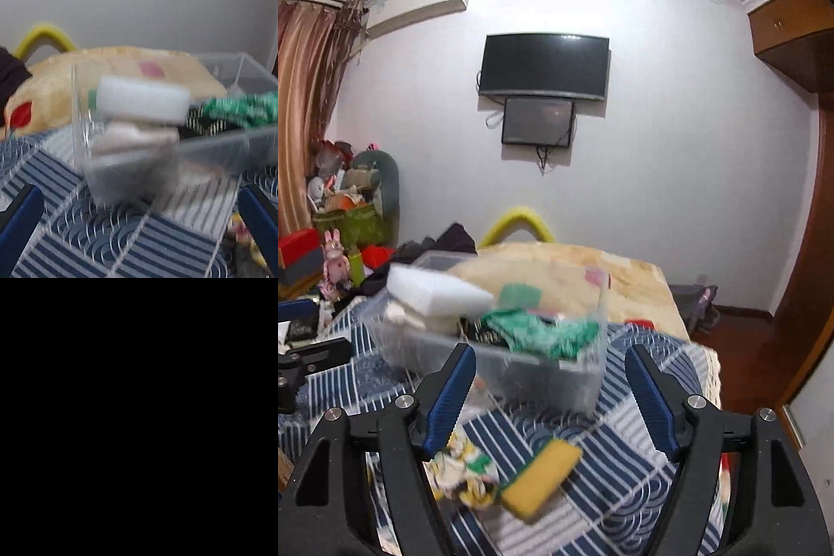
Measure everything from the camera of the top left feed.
Input: length the white foam block at <141, 102> please
(A) 3.0 inches
(B) 0.7 inches
(C) 1.4 inches
(D) 6.1 inches
Output: (A) 3.0 inches
Input: Pick the farther one: the beige blanket at <141, 64> or the green knit cloth at <252, 110>.
(A) the beige blanket
(B) the green knit cloth
Output: (A) the beige blanket
Input: How wide do my fingers need to spread to hold the white foam block at <141, 102>?
(A) 2.8 inches
(B) 1.4 inches
(C) 5.8 inches
Output: (B) 1.4 inches
Input: Tell me the distance from the viewpoint to the white foam block at <141, 102>.
(A) 3.8 inches
(B) 7.2 inches
(C) 13.8 inches
Output: (B) 7.2 inches
